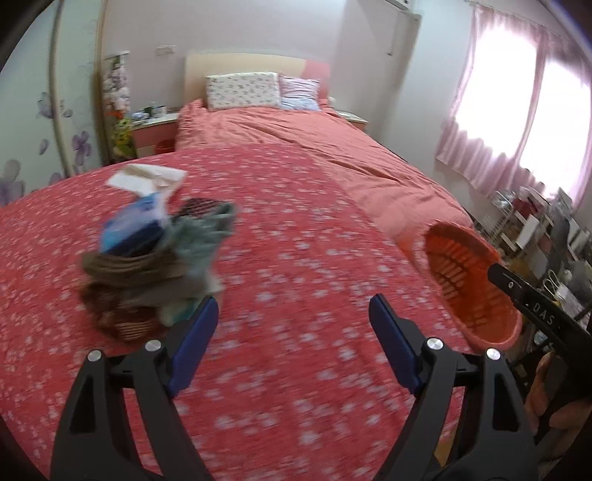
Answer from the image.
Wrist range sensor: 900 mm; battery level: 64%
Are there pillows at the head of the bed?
Yes, there are pillows at the head of the bed.
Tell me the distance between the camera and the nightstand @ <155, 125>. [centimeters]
It's 135.3 cm away.
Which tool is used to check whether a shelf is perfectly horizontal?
A spirit level
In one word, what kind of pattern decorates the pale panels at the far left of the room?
Floral
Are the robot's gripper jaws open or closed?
The gripper jaws are open.
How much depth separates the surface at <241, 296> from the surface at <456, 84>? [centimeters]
Estimated 126.7 cm.
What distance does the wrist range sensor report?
The wrist range sensor reports 900 mm.
